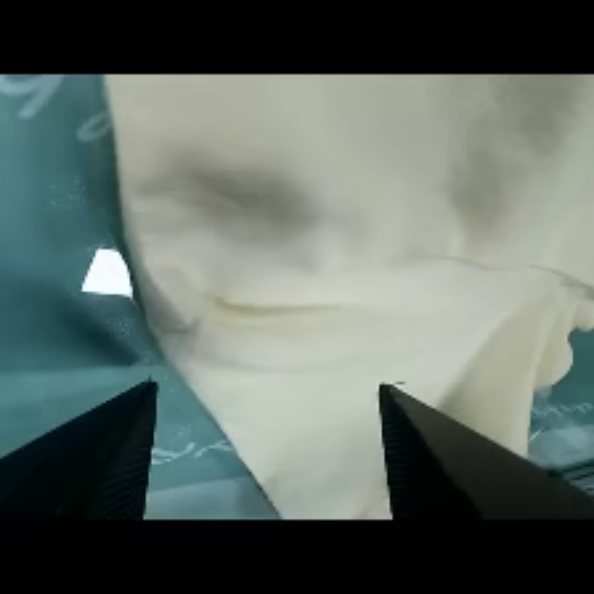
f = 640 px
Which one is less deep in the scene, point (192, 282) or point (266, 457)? Point (192, 282) is in front.
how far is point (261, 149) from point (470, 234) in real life It's about 10.2 cm.
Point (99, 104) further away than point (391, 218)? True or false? false
